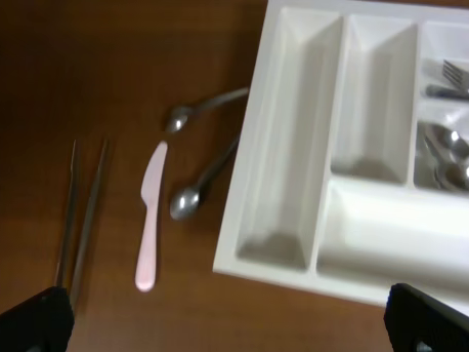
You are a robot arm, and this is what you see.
hmm, the tray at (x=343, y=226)... left of my hand or right?
right

